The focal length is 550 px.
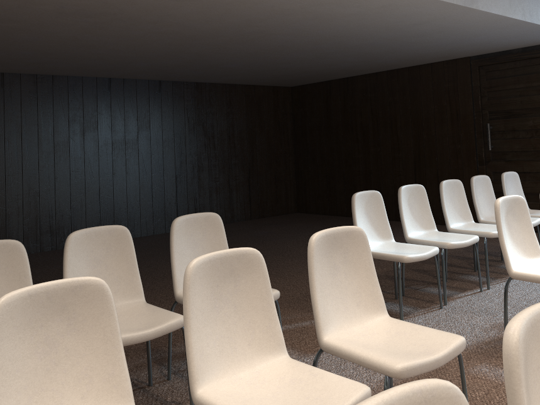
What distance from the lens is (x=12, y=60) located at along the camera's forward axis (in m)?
6.46

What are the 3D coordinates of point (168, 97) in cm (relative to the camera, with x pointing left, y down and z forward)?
(167, -171, 893)

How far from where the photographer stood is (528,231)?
11.9 feet

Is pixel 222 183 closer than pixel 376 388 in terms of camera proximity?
No

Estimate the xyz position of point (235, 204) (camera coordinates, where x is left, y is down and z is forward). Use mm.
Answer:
(611, 15, 9903)

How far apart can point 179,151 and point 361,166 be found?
3.09 m

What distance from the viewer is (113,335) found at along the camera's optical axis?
6.11ft

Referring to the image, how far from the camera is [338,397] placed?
189 cm

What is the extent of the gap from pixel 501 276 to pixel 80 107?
238 inches

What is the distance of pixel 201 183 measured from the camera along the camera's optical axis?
9.43m

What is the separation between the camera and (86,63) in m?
6.90

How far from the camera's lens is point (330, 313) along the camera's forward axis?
8.16ft

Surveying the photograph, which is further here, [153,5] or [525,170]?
[525,170]

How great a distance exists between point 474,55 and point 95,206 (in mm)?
5920

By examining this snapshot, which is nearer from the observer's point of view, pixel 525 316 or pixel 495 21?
pixel 525 316

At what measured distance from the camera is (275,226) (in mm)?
9203

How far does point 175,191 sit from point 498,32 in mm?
5476

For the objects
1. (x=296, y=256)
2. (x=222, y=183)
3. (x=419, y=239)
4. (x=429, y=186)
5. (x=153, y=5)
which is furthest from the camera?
(x=222, y=183)

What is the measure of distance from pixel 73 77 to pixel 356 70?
4330 millimetres

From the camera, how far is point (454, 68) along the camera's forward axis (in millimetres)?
7855

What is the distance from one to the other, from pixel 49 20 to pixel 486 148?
19.3 ft

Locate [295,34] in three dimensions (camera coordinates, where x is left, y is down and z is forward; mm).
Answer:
(-264, -1759, 5627)

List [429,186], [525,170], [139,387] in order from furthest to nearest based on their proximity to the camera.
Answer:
[429,186], [525,170], [139,387]
